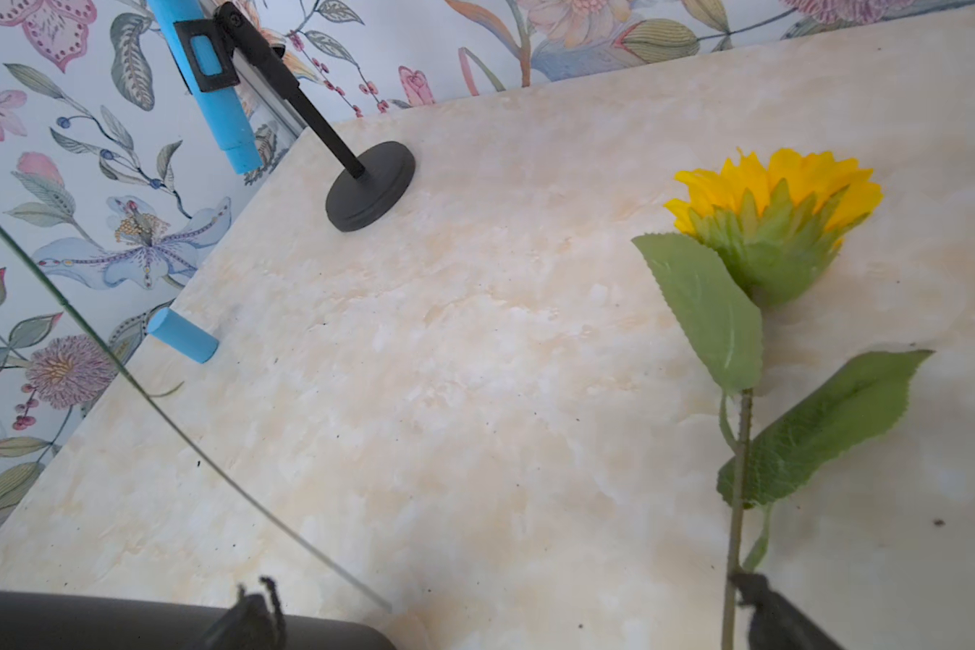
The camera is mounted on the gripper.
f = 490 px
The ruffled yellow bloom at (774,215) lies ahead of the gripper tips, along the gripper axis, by 0.141 m.
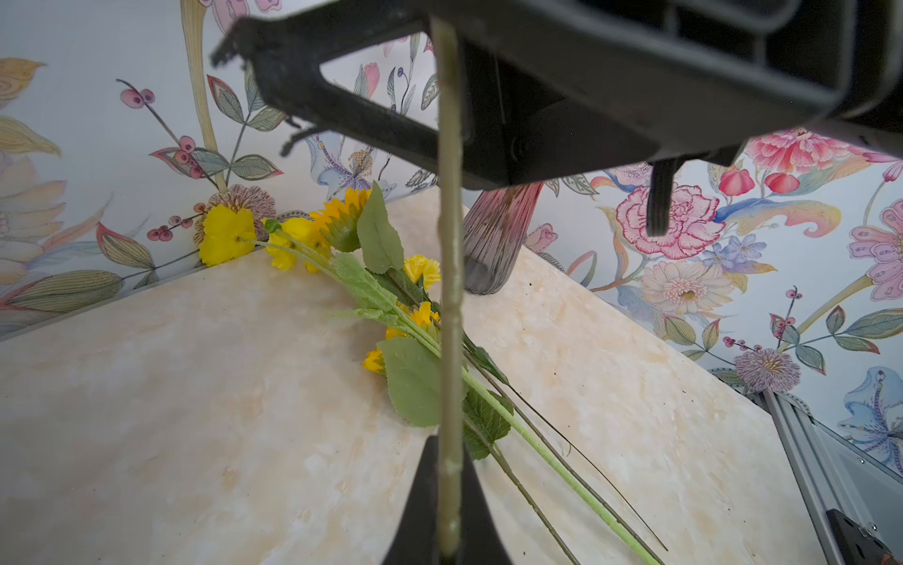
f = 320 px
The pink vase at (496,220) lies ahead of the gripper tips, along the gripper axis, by 0.333 m.
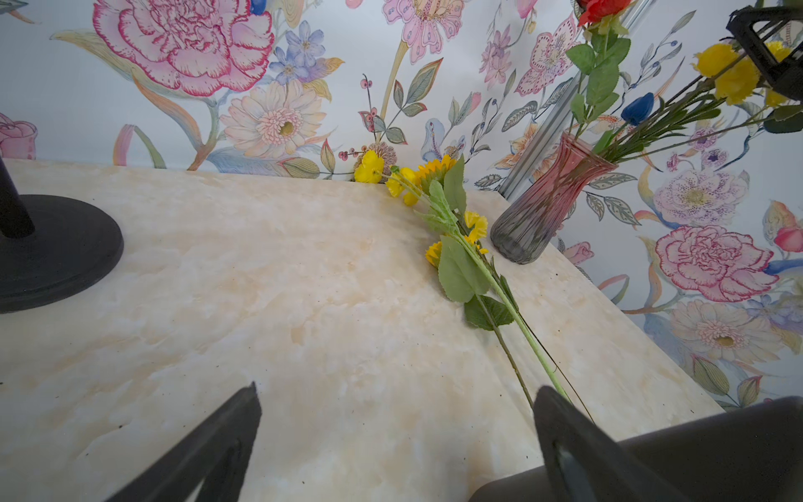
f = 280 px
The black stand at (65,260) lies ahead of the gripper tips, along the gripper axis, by 0.132 m.
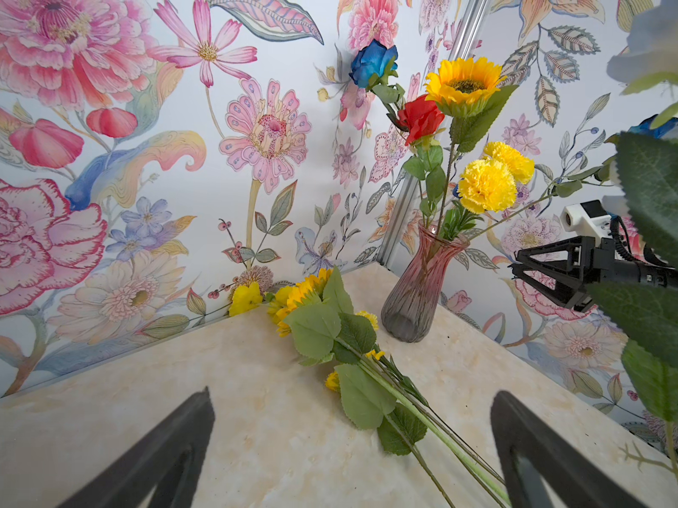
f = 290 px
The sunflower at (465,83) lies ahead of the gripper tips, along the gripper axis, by 0.325 m.
